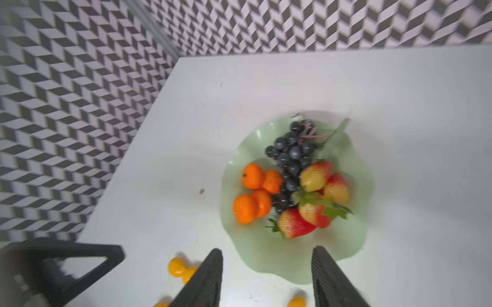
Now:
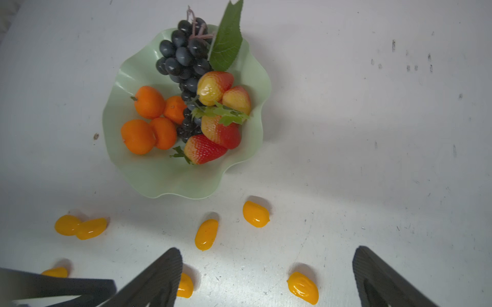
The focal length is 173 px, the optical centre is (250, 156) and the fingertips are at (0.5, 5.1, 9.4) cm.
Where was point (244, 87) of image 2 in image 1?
[343, 175]
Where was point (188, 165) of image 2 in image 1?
[282, 239]
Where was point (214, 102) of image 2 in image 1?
[315, 191]
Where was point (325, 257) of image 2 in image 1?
out of view
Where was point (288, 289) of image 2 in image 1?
out of view
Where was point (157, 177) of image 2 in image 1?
[257, 249]
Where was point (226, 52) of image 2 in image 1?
[327, 142]
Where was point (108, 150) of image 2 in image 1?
[221, 217]
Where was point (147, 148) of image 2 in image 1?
[251, 219]
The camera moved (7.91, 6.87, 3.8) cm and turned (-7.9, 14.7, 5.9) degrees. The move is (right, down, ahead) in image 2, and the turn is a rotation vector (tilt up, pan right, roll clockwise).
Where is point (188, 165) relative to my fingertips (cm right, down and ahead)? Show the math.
In image 1: (282, 239)
Lens distortion: small
Corrected for the turn = (282, 239) rotated by (7.9, -14.7, -5.9) degrees = (243, 209)
Parallax in x = 243 − 188 = 55 px
Pixels from centre = 243 − 250 = -7 px
Depth = (focal length × move right − pixels from centre × move ahead) ÷ parallax = (173 × 7.91 − (-7) × 3.8) ÷ 55 = (1368.43 − (-26.6)) ÷ 55 = 1395.03 ÷ 55 = 25.4 cm
Right of the camera = (x − centre x) × depth ÷ focal length = (188 − 250) × 25.4 ÷ 173 = -9.1 cm
Down from the camera = (y − centre y) × depth ÷ focal length = (165 − 156) × 25.4 ÷ 173 = 1.3 cm
From the fingertips = (right, down, depth) − fingertips = (-9.1, 1.3, 25.4) − (0.5, 5.1, 9.4) = (-9.6, -3.8, 16.0) cm
Is that point where the fingertips would close? no
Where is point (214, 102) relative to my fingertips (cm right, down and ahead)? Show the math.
In image 1: (315, 191)
Lens distortion: small, but non-square pixels can throw off triangulation
Depth ≈ 21.4 cm
Right of the camera ≈ -4.5 cm
Down from the camera ≈ -6.2 cm
From the fingertips = (right, down, depth) − fingertips = (-4.5, -6.2, 21.4) − (0.5, 5.1, 9.4) = (-5.0, -11.3, 12.0) cm
Is that point where the fingertips would close? no
